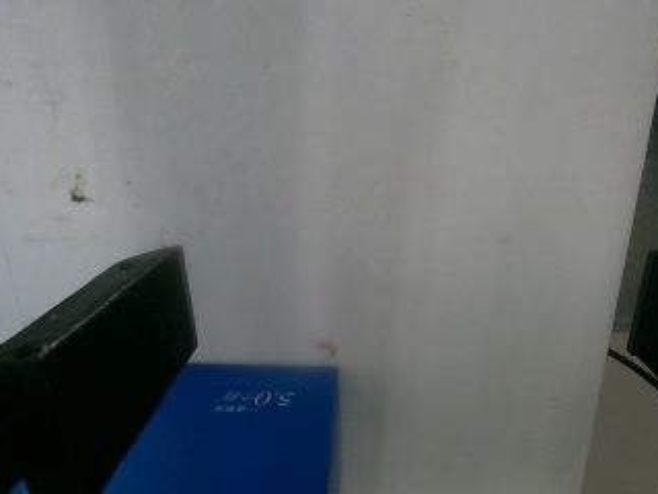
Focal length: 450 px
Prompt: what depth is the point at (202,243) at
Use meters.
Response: I'd say 0.217 m.

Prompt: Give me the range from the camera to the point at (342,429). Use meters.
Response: Its depth is about 0.246 m.

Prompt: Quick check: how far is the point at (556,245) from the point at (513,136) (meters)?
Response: I get 0.058 m.

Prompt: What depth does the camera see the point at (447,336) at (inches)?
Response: 8.9 in.

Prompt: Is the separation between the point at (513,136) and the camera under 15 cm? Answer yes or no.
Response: no

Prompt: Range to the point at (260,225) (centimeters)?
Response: I'd say 21.3 cm.

